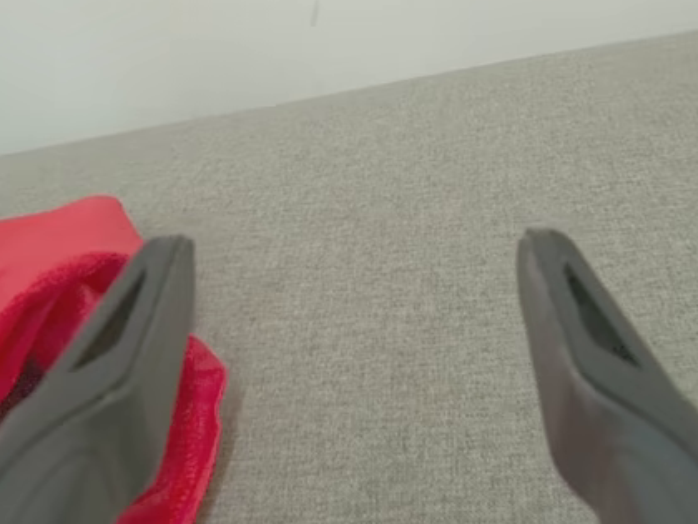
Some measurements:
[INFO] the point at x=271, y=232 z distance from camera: 32.9 centimeters
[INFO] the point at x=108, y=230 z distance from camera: 27.6 centimeters
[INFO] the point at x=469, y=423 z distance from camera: 22.6 centimeters
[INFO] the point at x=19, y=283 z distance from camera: 25.1 centimeters
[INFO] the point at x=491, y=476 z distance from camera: 21.1 centimeters
